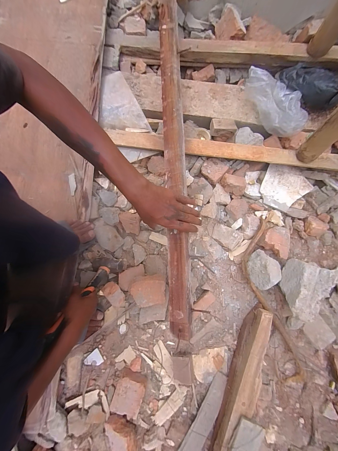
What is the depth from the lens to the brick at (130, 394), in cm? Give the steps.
Edges: (136, 372), (121, 415)
Physical size across the line of sight: about 14.2 cm
Size in the image = sqrt((136 - 121)^2 + (415 - 372)^2) = 46 px
Focal length: about 180 px
Depth = focal length * physical size / size in the image = 180 * 14.2 / 46 = 55.6 cm
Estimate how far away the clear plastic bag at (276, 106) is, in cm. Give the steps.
Edges: (244, 85), (305, 124)
Physical size across the line of sight: about 25.1 cm
Size in the image = sqrt((305 - 244)^2 + (124 - 85)^2) = 72 px
Depth = focal length * physical size / size in the image = 180 * 25.1 / 72 = 62.8 cm
